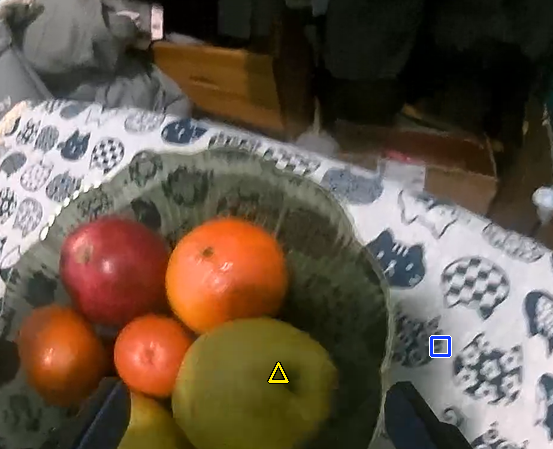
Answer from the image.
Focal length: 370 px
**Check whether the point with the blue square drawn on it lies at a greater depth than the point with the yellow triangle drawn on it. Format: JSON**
{"answer": true}

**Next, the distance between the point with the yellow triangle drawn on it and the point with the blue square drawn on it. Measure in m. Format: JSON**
{"answer_m": 0.098}

